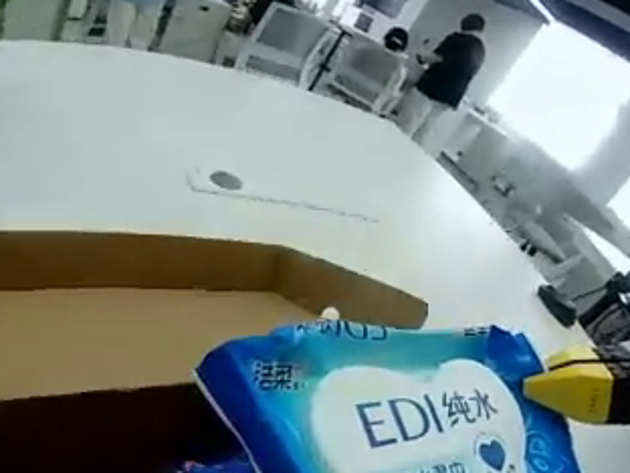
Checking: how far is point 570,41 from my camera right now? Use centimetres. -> 396.9 cm
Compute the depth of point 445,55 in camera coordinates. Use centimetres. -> 310.3 cm
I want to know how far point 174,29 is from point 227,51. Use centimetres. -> 43.2 cm
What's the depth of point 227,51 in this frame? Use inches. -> 101.2 in
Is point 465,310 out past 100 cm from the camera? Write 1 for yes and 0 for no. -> 0
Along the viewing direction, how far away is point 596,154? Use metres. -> 3.723 m
